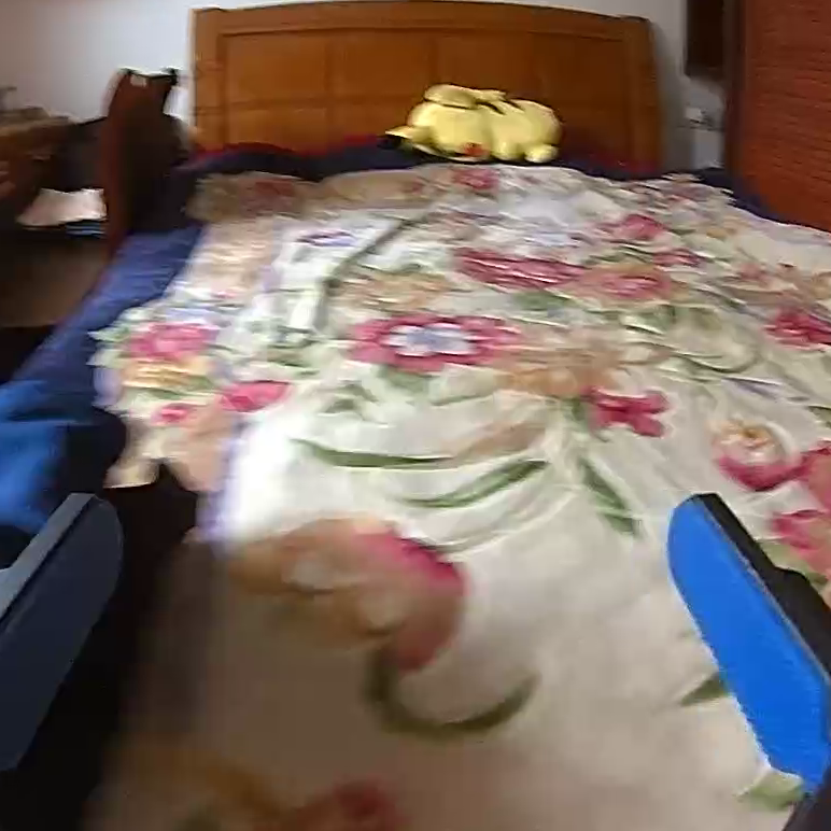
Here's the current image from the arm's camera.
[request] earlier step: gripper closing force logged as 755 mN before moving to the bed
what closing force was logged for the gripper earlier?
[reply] 755 mN
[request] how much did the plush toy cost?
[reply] can't tell from a photo
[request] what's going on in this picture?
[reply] a gripper with blue fingers is held over a bed with a floral cover, with a yellow plush toy resting near the wooden headboard.
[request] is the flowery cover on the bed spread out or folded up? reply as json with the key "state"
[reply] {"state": "spread out"}
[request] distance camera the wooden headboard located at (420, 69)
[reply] Roughly 6.0 ft
